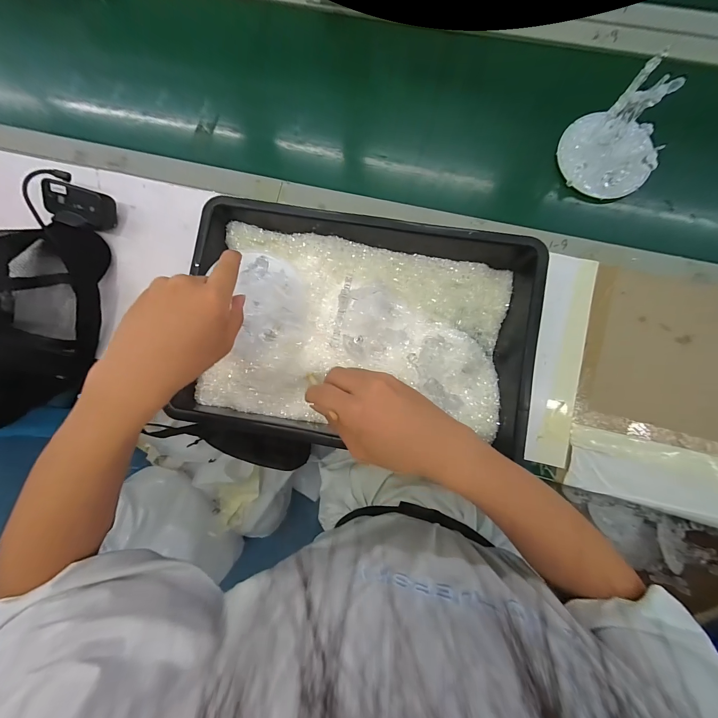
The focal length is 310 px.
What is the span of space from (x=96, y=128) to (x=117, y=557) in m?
0.647

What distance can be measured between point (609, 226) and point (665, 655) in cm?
50.4

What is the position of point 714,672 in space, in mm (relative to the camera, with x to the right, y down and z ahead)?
(238, 210, 205)

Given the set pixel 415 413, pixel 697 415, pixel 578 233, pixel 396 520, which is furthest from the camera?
pixel 697 415

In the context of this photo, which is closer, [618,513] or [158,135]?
[158,135]

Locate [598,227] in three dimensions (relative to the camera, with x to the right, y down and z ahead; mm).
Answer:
(364, -200, 465)

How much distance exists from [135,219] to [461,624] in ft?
2.150

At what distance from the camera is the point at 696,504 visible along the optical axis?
0.409 meters

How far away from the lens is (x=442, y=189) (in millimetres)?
459

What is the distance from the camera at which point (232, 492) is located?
88.7 cm

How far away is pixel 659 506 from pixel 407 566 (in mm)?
379

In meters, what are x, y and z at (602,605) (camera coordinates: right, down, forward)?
(0.212, 0.215, 0.266)

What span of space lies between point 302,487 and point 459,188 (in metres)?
0.937

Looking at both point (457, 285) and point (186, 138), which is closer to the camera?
point (457, 285)

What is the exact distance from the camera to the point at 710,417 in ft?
1.938

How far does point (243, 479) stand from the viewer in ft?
2.652

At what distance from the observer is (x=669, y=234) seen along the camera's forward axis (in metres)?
0.458

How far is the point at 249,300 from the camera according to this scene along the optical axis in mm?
375

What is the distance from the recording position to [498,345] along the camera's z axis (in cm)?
41.9

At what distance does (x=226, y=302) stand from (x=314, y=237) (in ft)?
0.611

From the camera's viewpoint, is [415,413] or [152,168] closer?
[415,413]

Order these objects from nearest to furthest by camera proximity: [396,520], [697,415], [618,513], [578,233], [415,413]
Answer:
[415,413] < [396,520] < [578,233] < [697,415] < [618,513]

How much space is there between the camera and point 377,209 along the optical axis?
1.533ft
